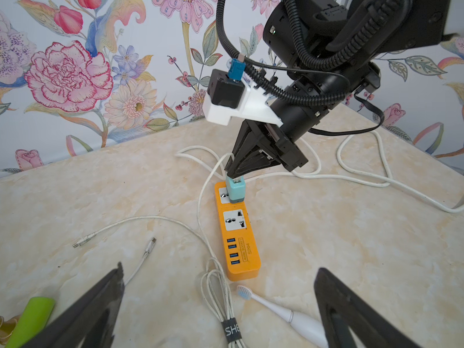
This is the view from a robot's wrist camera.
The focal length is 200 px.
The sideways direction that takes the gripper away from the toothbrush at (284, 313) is left.
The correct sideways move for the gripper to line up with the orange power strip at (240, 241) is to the right.
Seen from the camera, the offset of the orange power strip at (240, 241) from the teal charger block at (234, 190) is 8 millimetres to the right, 70 millimetres down and 21 millimetres back.
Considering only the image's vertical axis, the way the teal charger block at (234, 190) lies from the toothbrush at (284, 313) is up.
